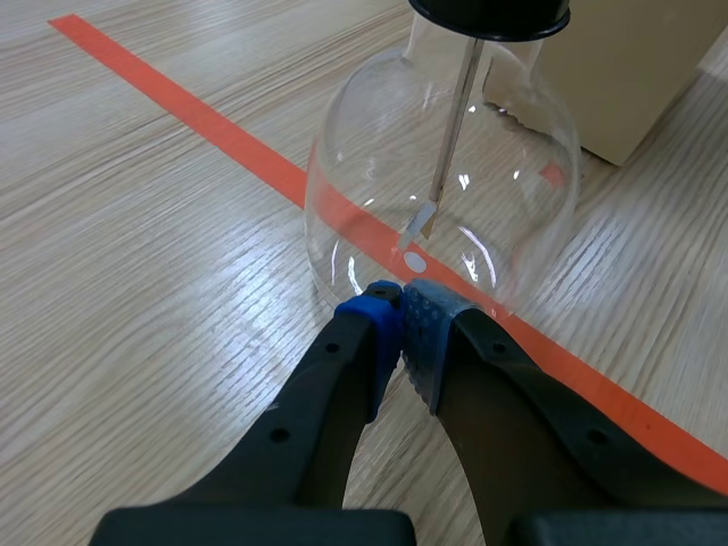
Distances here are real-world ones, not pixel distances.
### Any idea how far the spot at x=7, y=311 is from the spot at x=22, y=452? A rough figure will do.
0.06 m

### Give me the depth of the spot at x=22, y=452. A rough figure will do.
0.14 m

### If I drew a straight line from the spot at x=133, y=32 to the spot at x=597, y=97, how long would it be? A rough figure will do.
0.30 m

